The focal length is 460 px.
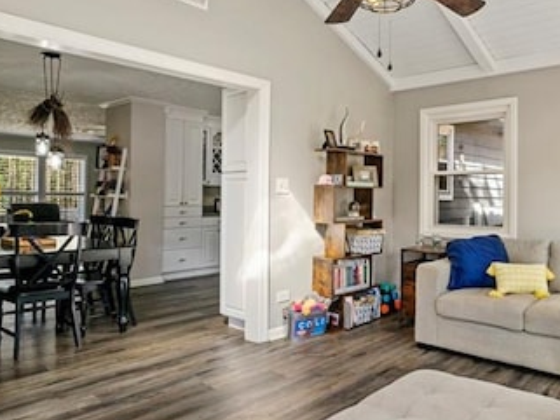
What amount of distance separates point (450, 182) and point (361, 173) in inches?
40.6

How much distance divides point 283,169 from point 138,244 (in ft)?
10.4

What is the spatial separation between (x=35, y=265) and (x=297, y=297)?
6.70 feet

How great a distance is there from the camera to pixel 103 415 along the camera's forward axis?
2.77m

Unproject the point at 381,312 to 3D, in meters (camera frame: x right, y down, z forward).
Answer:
(1.05, 1.04, 4.62)

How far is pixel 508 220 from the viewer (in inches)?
162

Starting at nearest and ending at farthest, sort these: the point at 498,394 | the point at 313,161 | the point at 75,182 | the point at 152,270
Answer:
the point at 498,394, the point at 313,161, the point at 152,270, the point at 75,182

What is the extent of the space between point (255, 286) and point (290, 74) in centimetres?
187

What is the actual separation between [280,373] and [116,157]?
4.58 meters

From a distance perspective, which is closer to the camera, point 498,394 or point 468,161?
point 498,394

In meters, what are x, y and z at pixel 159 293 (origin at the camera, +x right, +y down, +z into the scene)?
(-1.37, 1.00, 6.02)

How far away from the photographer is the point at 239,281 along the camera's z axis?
4341 millimetres

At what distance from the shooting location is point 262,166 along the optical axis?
396cm

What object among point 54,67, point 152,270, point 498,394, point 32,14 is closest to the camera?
point 498,394

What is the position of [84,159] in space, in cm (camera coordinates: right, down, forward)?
(-390, -107, 1058)

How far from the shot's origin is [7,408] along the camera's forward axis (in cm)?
294

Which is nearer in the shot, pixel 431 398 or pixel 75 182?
pixel 431 398

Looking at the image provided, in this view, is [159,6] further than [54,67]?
No

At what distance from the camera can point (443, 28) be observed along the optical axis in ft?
13.0

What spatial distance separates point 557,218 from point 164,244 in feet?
16.7

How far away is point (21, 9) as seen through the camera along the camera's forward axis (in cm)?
285

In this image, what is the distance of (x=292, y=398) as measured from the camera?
9.35 ft

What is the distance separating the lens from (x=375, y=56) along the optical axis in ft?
15.3
